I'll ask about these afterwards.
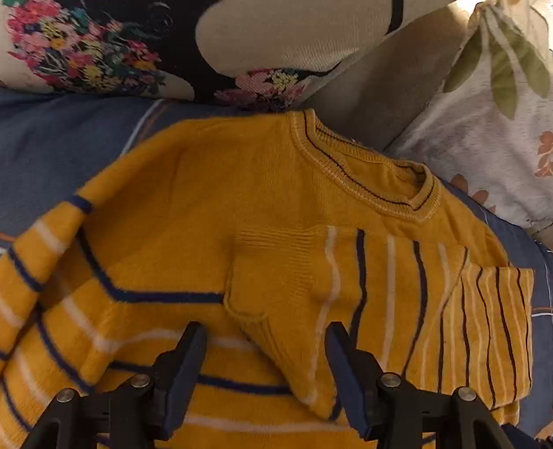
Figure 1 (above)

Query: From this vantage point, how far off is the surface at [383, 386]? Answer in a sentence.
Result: It's roughly 7 centimetres from the lens.
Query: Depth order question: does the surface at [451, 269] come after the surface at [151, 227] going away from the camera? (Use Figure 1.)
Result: Yes
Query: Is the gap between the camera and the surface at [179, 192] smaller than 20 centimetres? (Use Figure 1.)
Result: Yes
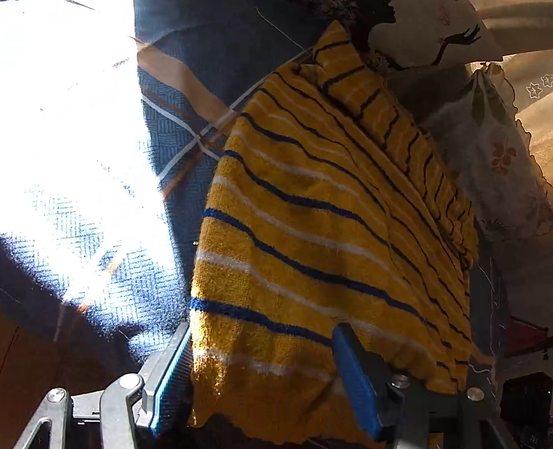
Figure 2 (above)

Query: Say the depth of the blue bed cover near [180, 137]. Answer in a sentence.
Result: I'd say 14 centimetres.
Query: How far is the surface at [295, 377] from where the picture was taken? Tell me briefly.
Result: Looks like 12 centimetres.
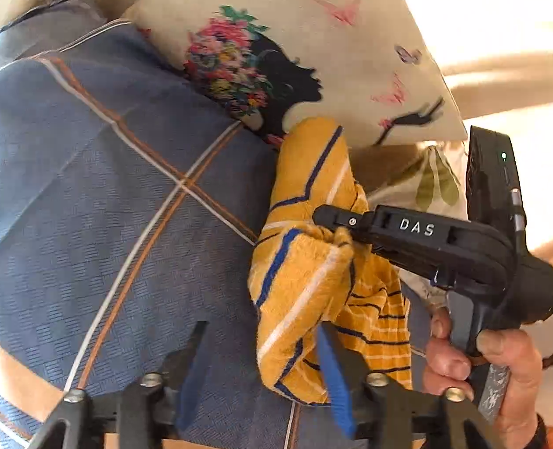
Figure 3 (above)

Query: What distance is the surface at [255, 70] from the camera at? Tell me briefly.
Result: Roughly 25 centimetres.
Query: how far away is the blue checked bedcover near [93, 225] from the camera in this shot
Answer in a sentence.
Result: The depth is 16 centimetres.
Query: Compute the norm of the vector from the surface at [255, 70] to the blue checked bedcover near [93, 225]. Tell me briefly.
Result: 21 centimetres or so.
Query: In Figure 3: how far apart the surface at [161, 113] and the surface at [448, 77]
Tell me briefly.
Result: ~37 centimetres
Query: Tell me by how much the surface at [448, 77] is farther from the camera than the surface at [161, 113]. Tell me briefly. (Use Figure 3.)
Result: About 4 centimetres further away.
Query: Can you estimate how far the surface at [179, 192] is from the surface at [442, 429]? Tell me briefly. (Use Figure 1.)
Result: About 16 centimetres apart.
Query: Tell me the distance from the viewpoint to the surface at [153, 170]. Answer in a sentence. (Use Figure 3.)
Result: It's 21 centimetres away.
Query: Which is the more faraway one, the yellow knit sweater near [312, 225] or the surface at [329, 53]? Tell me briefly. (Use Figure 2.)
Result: Probably the surface at [329, 53].
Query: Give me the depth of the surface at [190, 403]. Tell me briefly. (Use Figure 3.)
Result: Approximately 7 centimetres.
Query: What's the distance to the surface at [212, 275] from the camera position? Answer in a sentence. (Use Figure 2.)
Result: It's 11 centimetres away.
